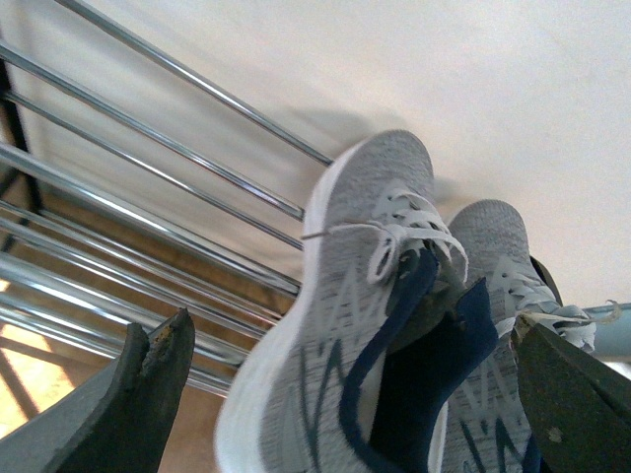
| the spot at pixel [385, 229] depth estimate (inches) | 8.8 |
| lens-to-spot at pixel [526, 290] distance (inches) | 11.2 |
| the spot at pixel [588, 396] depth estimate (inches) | 2.9 |
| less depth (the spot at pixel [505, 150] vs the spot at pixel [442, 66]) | spot at pixel [442, 66] |
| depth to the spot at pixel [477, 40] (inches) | 9.7 |
